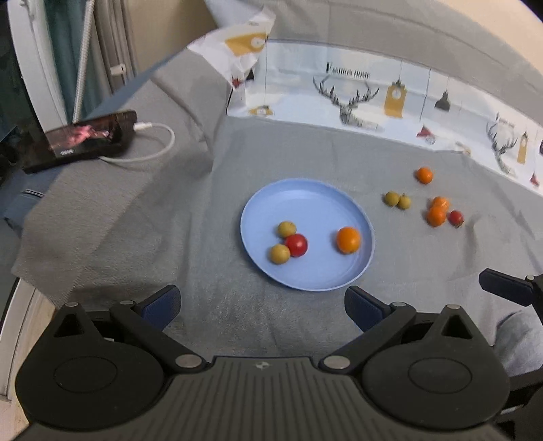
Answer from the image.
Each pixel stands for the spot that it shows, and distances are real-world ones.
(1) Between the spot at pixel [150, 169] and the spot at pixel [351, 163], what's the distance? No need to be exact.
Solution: 396 mm
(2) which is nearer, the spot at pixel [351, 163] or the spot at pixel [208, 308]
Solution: The spot at pixel [208, 308]
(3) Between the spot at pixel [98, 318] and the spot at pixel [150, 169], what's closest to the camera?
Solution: The spot at pixel [98, 318]
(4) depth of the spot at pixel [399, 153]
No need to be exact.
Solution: 533 mm
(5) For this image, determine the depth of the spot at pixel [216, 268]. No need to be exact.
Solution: 336 mm
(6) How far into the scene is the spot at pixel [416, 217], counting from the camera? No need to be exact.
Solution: 415 mm
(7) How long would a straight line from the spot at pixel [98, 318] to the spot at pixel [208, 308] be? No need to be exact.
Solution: 231 mm
